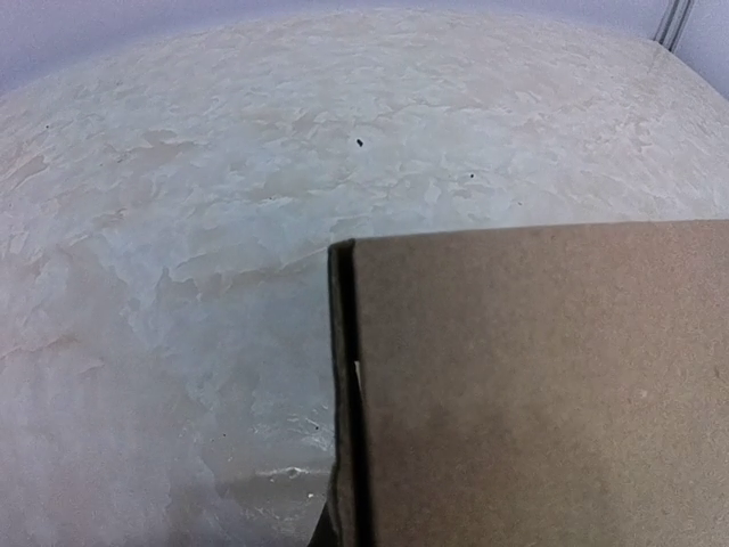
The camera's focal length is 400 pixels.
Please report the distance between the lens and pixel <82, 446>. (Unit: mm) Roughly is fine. Roughly 122 millimeters.
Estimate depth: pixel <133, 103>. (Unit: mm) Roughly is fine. Roughly 256 millimeters.
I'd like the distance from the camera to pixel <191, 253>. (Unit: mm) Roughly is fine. Roughly 176 millimeters.
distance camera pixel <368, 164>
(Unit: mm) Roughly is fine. Roughly 214 millimeters.
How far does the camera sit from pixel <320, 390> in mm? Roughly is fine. Roughly 143 millimeters.
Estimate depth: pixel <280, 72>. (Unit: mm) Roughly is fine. Roughly 275 millimeters.
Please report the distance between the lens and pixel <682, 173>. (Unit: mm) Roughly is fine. Roughly 234 millimeters.
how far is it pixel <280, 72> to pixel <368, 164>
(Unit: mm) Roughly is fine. Roughly 129 millimeters.
